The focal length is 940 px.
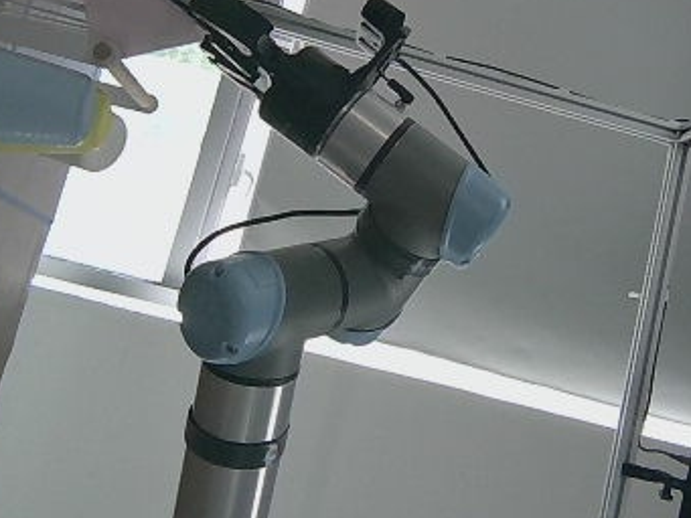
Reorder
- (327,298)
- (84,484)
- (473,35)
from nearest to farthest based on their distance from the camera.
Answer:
(327,298) → (84,484) → (473,35)

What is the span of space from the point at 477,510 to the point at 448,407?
28.7 cm

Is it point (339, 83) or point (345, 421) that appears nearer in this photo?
point (339, 83)

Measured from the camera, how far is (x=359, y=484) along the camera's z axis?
2578mm

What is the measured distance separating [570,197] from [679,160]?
120.2cm

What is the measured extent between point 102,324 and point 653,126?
5.305 feet

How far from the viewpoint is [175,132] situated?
2.841 m

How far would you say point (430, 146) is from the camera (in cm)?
70.2

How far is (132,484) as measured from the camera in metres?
2.552

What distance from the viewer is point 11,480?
2.542 m

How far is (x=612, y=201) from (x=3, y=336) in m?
1.851

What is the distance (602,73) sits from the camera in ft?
8.994

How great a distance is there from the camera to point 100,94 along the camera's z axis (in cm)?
79.3

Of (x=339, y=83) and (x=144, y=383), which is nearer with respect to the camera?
(x=339, y=83)

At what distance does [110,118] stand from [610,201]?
209.6 cm

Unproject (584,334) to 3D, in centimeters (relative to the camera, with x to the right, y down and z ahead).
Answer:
(68.3, 21.8, 267.2)

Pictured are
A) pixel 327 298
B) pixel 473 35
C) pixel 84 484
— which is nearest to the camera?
pixel 327 298

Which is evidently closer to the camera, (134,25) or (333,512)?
(134,25)

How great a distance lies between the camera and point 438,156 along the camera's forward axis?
0.699 m

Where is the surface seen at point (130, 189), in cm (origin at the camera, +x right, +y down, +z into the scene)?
(-63.0, -20.8, 283.1)

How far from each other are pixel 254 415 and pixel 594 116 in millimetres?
979

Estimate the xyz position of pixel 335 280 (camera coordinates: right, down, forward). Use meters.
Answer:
(-0.007, 0.015, 0.705)

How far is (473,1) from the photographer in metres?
2.724
